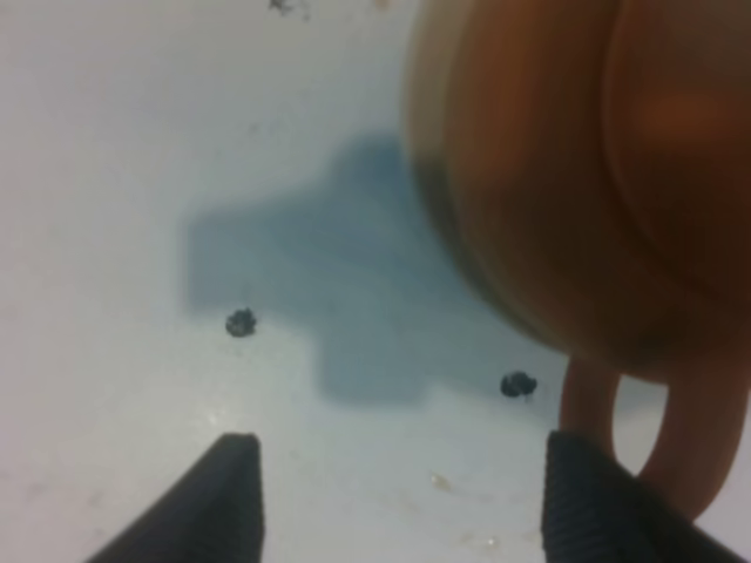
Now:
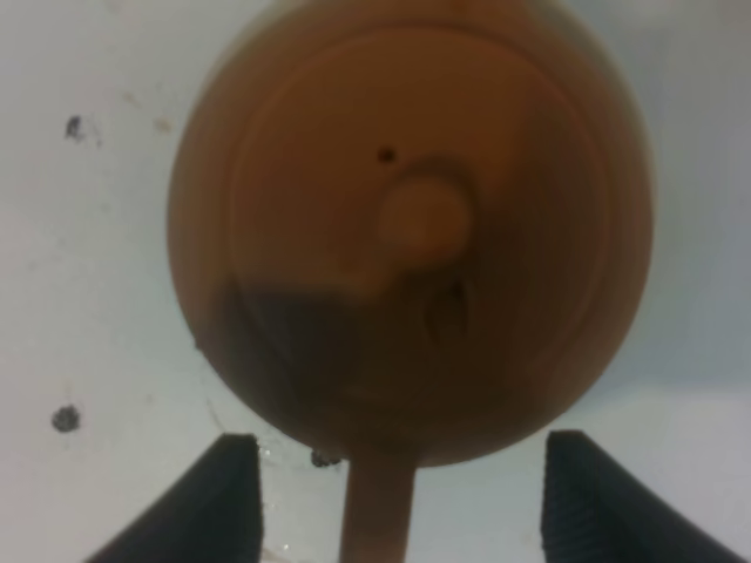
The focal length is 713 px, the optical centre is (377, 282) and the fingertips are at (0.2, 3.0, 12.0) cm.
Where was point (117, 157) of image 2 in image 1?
[327, 35]
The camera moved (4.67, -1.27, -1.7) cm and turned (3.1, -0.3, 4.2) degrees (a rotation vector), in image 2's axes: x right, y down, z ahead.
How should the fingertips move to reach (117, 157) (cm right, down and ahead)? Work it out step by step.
In image 1: (327, 35)
Lens distortion: small
Without the rotation = (327, 35) rotated by (-3.1, 0.3, -4.2) degrees = (315, 82)
Shift in x = 315 - 117 = 198 px
Pixels from centre = 315 - 377 = -62 px
Depth = (focal length * move right - pixels from centre * move ahead) / shift = (713 * 4.67 - (-62) * (-1.7)) / 198 = (3329.71 - 105.4) / 198 = 3224.31 / 198 = 16.3 cm
Right of the camera = (x - centre x) * depth / focal length = (117 - 377) * 16.3 / 713 = -5.9 cm
Down from the camera = (y - centre y) * depth / focal length = (157 - 282) * 16.3 / 713 = -2.9 cm
From the fingertips = (right, down, depth) - fingertips = (-5.9, -2.9, 16.3) - (0.2, 3.0, 12.0) = (-6.1, -5.9, 4.3) cm
Would closing now pinch that exact spot? no
